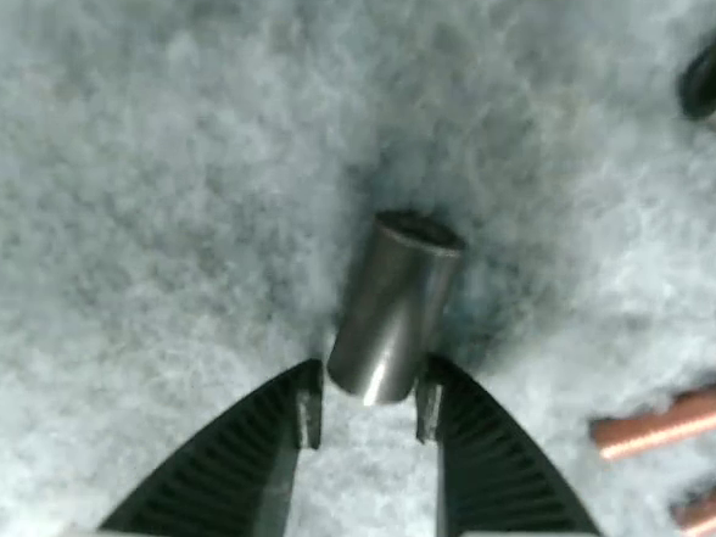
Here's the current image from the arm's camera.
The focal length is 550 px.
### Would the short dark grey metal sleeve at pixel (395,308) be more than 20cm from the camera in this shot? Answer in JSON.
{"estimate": false}

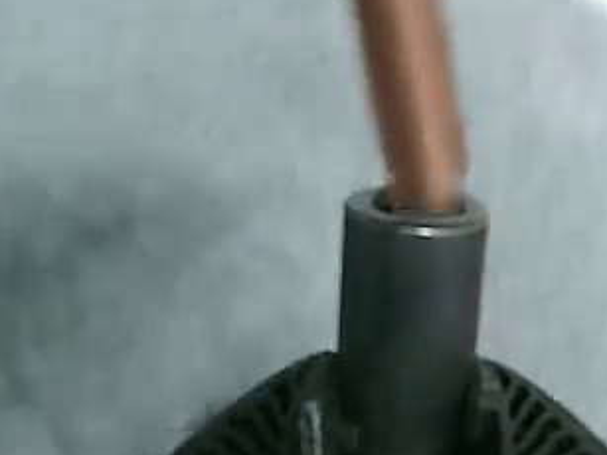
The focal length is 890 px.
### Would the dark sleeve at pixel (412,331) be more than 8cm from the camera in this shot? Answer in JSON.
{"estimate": true}

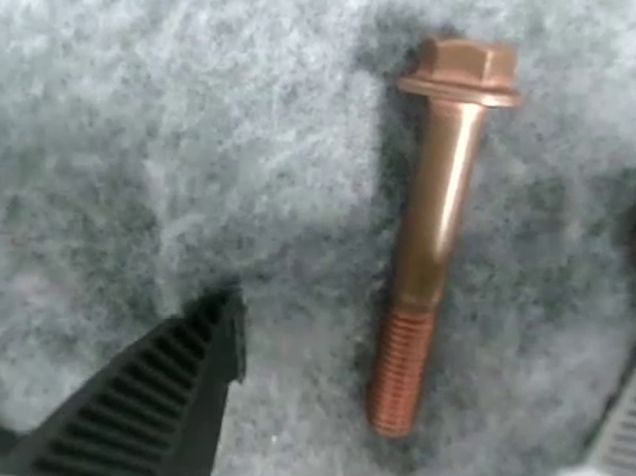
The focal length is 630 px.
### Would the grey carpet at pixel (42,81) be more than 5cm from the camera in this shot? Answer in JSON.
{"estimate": true}

